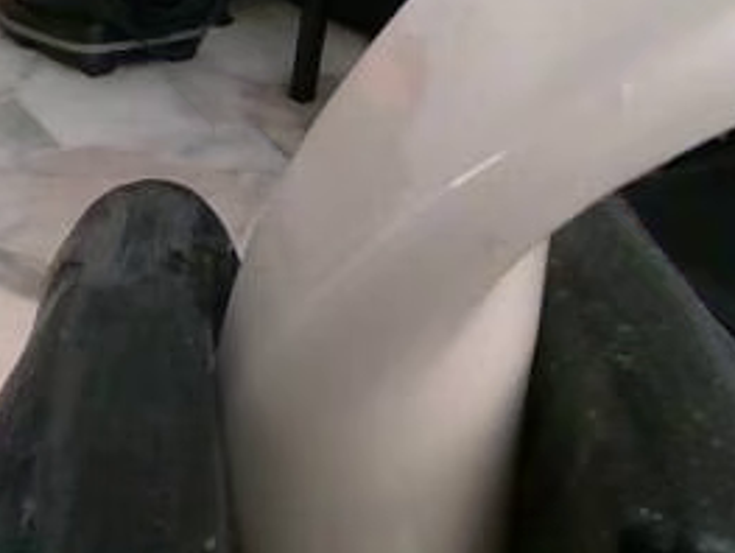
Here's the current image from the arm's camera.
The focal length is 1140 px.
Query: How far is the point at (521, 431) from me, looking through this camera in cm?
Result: 7.1
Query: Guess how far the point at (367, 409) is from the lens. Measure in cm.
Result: 6.5
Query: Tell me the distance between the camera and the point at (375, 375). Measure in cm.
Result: 6.4
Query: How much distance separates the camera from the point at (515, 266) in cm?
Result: 6.5
